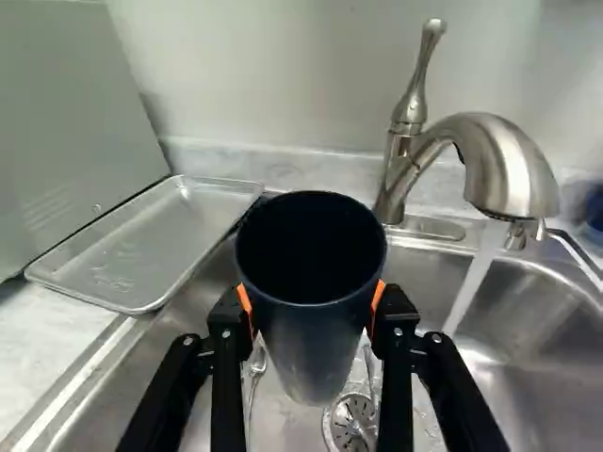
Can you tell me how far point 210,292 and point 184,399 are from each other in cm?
25.0

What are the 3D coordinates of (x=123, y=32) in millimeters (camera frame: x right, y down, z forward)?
(-349, -384, 404)

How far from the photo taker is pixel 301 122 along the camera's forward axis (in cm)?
43.5

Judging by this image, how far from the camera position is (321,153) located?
1.450ft

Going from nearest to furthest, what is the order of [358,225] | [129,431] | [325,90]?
[129,431]
[358,225]
[325,90]

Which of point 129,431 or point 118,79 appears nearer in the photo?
point 129,431

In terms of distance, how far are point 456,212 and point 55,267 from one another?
2.171 feet

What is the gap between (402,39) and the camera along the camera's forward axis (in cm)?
32.7

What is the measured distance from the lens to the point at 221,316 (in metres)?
0.121

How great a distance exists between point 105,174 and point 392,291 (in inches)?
19.00

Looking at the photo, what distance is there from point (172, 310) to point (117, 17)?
0.539 meters

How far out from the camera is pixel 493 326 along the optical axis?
0.367 m

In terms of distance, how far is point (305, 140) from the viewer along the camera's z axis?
454 millimetres

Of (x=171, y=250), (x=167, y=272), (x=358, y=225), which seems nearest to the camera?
(x=358, y=225)

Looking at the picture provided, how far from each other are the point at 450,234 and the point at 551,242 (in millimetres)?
157

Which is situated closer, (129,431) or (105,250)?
(129,431)

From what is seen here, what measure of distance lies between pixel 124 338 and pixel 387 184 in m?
0.386

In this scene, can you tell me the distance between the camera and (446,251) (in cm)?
34.8

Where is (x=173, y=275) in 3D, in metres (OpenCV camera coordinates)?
(-0.186, 0.055, 0.307)

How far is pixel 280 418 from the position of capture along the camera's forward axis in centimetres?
35.6

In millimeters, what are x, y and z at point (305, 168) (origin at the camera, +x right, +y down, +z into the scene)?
(-7, -139, 462)

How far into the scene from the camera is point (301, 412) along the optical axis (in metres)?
0.362

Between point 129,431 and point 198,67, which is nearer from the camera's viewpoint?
point 129,431
